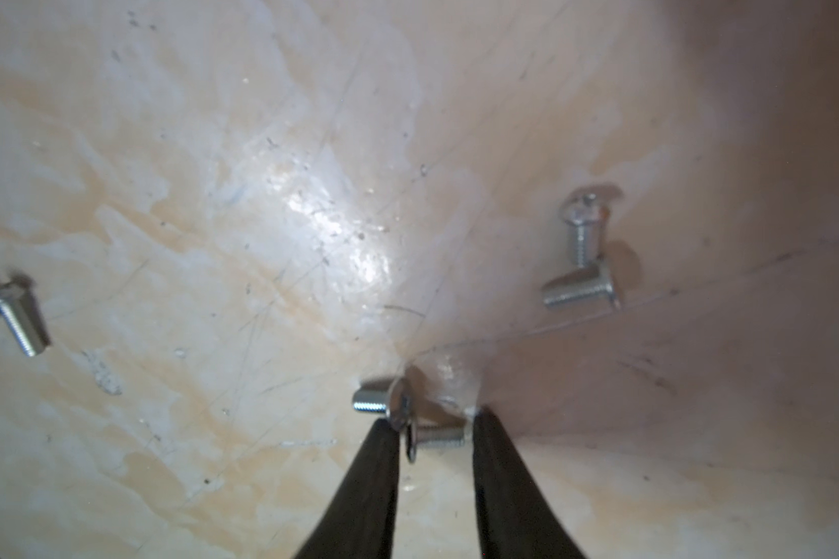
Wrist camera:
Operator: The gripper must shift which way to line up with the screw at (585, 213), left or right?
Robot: Right
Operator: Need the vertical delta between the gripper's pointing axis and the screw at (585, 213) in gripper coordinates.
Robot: Up: 0.063 meters
